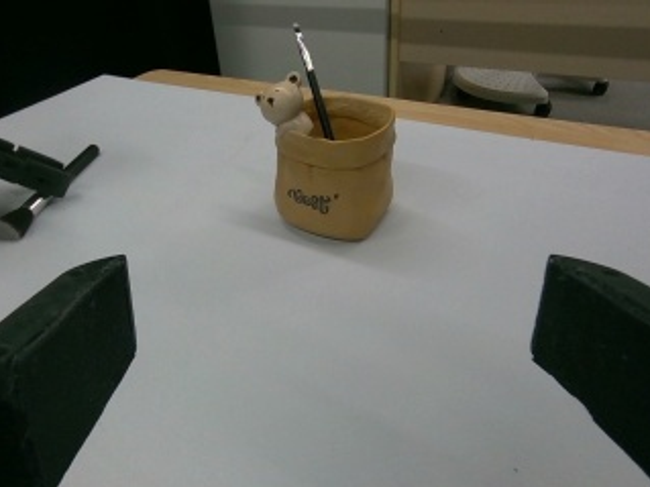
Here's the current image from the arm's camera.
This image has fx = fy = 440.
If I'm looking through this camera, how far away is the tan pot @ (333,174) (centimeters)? 27.3 centimeters.
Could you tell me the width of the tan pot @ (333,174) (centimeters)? 7.3 centimeters.
